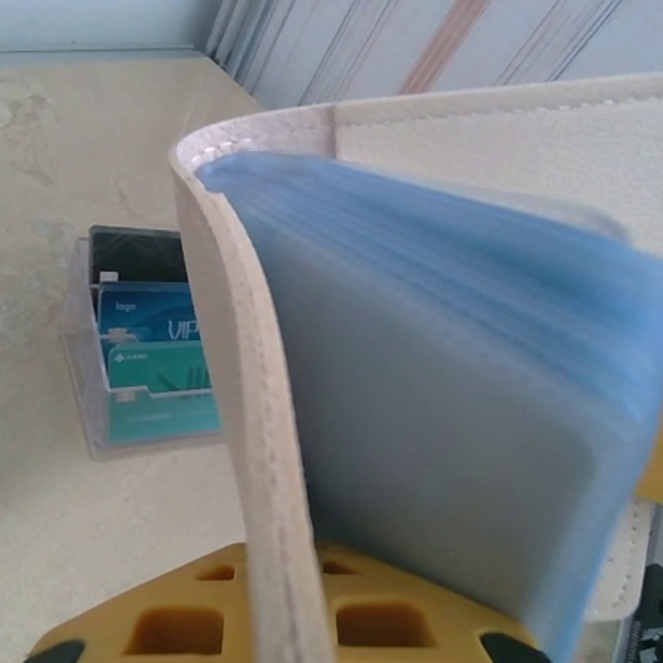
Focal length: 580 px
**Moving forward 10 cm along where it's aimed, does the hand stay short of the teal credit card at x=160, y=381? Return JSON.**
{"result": true}

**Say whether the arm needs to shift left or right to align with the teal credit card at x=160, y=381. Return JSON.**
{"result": "left"}

